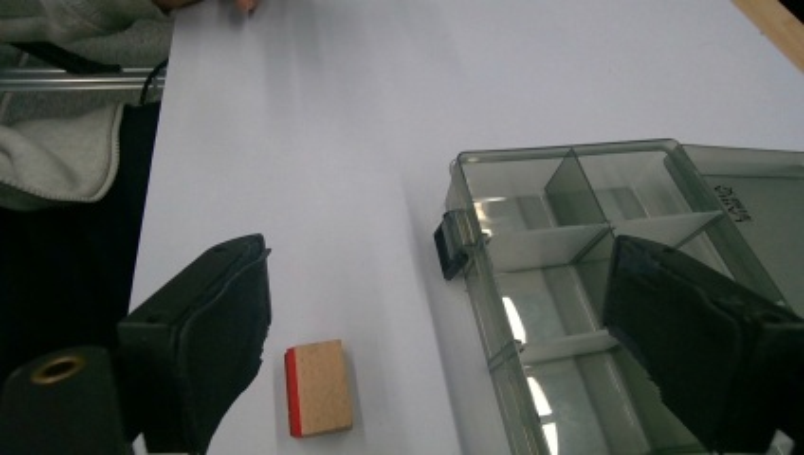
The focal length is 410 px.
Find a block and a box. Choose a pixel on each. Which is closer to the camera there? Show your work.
Block: pixel (319, 387), depth ~ 16.9 cm
Box: pixel (558, 256), depth ~ 21.4 cm
Compare the depths: 16.9 < 21.4
Answer: block
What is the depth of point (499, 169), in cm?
22.0
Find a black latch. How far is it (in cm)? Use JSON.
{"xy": [450, 245], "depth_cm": 20.0}
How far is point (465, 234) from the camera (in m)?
0.19
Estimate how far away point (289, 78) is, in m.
0.28
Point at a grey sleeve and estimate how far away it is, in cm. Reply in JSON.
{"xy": [57, 143], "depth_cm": 32.2}
